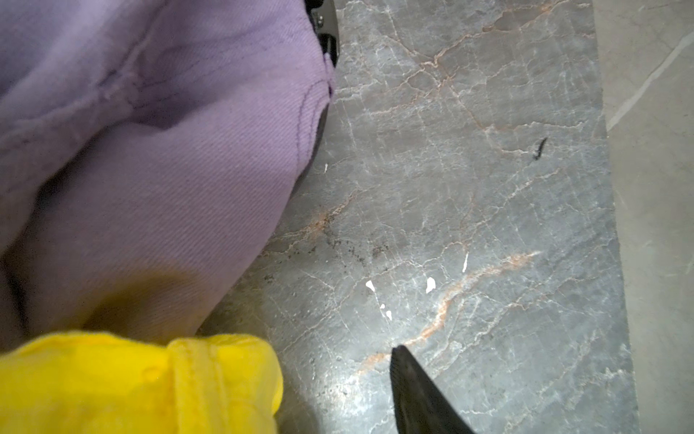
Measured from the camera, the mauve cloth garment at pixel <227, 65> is 12 cm away.
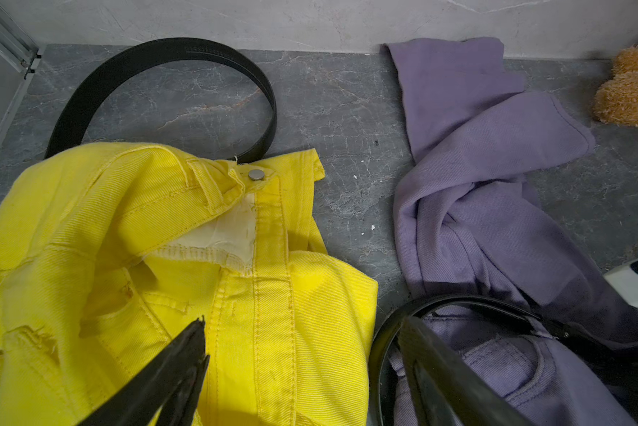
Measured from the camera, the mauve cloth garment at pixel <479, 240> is 29 cm away.
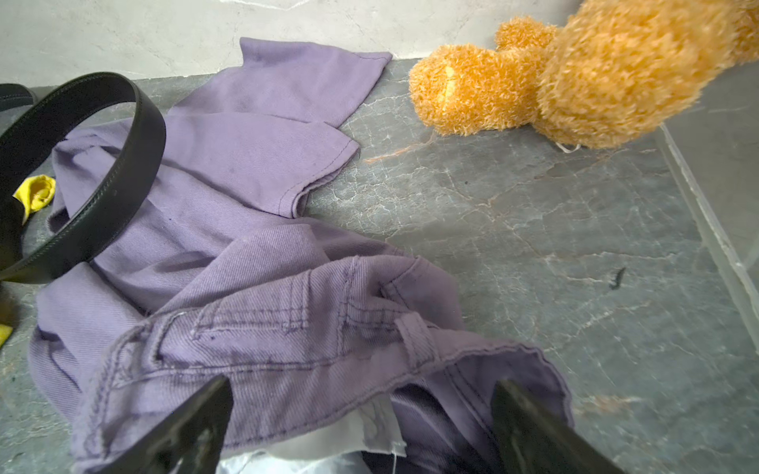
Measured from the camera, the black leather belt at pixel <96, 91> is 30 cm away.
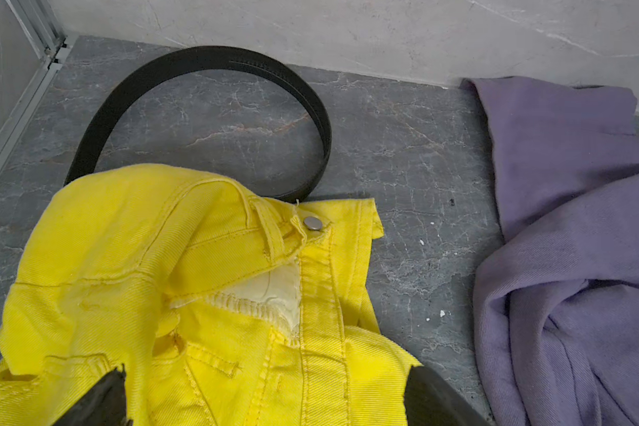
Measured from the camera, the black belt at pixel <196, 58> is 45 cm away.
